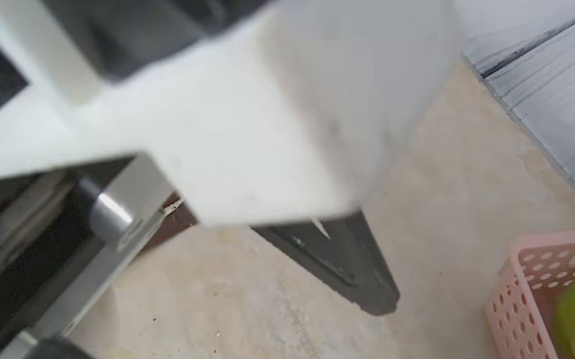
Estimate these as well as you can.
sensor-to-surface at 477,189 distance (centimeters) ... 50.0
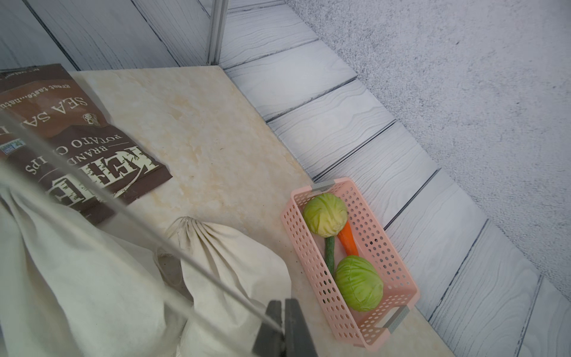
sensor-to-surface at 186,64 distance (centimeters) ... 58.5
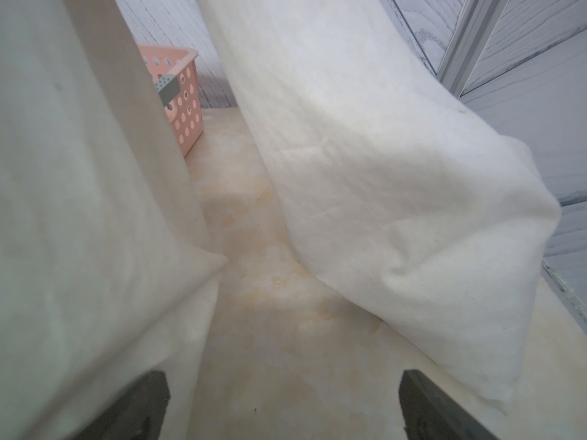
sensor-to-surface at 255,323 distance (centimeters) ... 16.5
